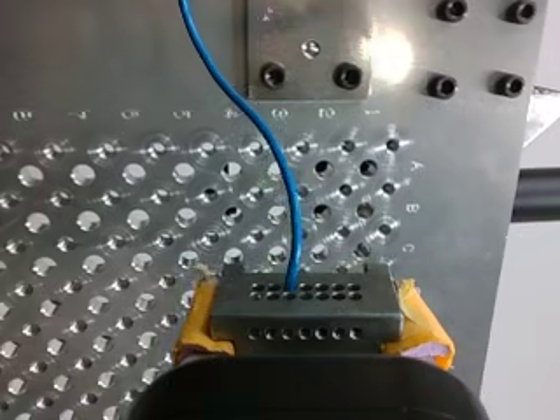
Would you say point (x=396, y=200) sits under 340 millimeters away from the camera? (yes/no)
yes
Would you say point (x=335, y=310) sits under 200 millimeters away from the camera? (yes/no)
yes
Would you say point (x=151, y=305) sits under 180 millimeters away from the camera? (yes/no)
no
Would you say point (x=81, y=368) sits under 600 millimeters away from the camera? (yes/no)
yes
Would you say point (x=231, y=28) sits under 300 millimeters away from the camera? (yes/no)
yes
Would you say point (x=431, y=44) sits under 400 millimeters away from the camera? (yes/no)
yes
